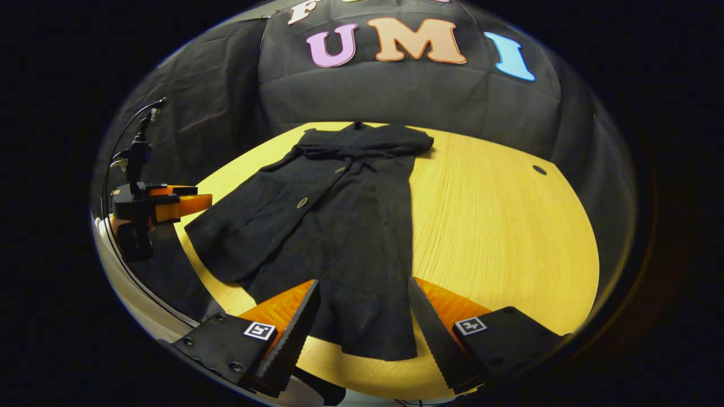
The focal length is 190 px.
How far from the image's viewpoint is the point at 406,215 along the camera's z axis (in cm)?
25.4

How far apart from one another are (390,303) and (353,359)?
0.249ft

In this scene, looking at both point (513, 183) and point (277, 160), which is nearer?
point (513, 183)

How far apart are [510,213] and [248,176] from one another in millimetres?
574

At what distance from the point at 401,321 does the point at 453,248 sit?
0.401 feet

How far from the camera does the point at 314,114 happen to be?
0.787 m

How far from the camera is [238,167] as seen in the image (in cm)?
46.4

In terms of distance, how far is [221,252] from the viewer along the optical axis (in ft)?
0.739

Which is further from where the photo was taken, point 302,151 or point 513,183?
point 302,151

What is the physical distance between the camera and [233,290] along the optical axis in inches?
7.28

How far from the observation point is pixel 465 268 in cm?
18.7

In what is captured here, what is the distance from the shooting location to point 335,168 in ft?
1.204

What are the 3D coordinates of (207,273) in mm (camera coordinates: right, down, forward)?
(-227, 91, 202)

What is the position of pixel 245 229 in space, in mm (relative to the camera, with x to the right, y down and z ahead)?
(-177, 14, 260)

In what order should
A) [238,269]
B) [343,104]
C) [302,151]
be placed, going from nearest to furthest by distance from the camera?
[238,269]
[302,151]
[343,104]

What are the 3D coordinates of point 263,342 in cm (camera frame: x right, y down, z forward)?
(-4.0, 5.9, 5.6)

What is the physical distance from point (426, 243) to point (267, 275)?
0.201 m

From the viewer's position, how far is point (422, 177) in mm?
329

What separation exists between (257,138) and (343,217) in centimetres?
113.5

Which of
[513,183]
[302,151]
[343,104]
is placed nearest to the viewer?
[513,183]

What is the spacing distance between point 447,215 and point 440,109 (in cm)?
59.1

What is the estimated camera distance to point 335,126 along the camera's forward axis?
687 millimetres

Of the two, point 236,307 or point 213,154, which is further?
point 213,154
